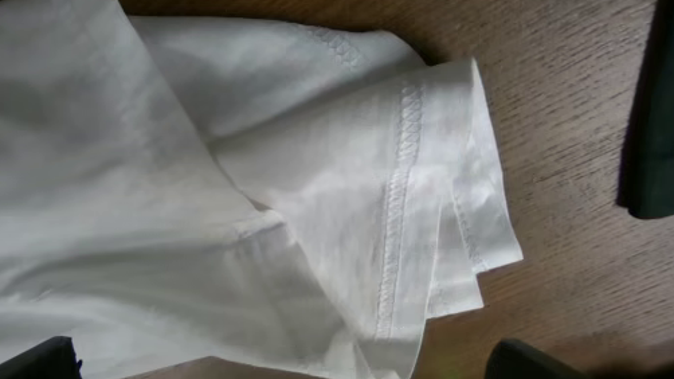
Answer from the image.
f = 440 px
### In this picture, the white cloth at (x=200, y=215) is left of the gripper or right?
left

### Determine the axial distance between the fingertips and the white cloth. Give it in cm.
8.5 centimeters

